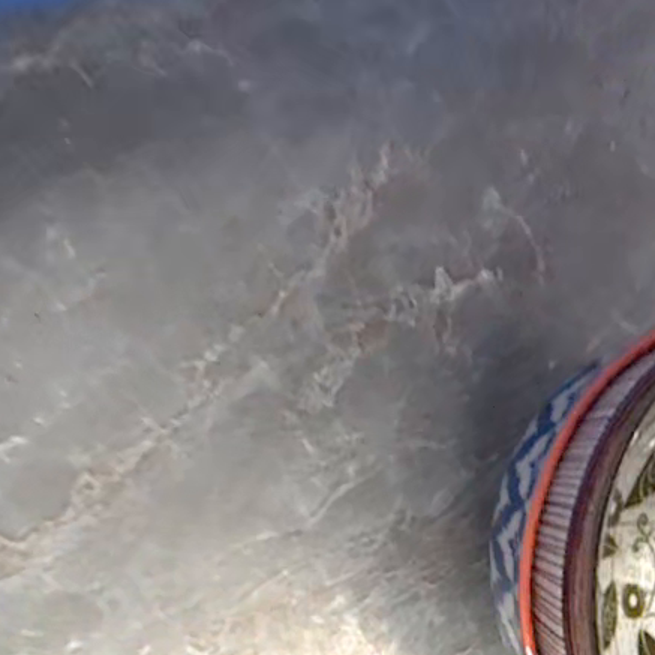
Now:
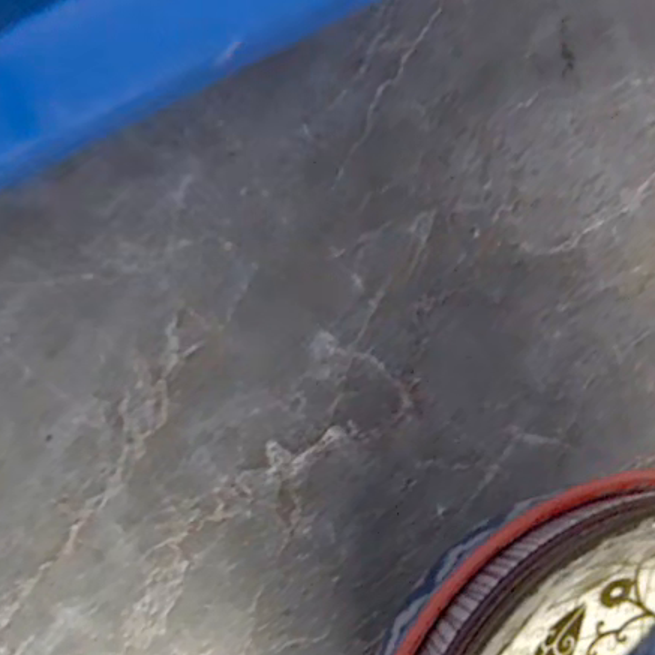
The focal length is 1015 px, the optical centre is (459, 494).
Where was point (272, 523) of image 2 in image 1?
[428, 336]
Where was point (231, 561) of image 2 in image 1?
[392, 359]
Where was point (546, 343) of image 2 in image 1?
[647, 250]
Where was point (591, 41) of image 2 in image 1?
out of view
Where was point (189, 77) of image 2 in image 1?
out of view
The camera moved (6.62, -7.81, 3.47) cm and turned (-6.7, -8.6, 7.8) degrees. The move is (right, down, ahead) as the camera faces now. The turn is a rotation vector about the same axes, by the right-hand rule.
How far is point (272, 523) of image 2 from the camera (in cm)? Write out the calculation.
Match in image 1: (428, 336)
Lens distortion: small, but non-square pixels can throw off triangulation
Estimated depth ≈ 22.8 cm
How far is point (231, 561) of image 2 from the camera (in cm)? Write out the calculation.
Match in image 1: (392, 359)
Lens distortion: small, but non-square pixels can throw off triangulation
Estimated depth ≈ 22.6 cm
